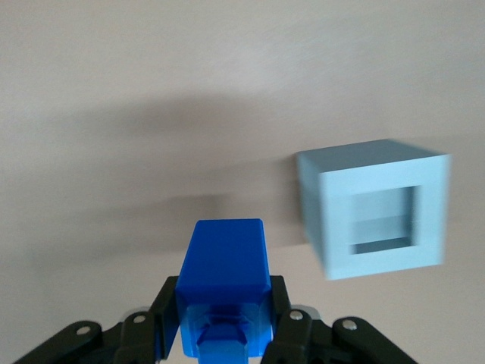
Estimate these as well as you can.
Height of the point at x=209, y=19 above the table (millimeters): 0
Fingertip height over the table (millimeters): 141
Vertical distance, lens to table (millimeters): 275
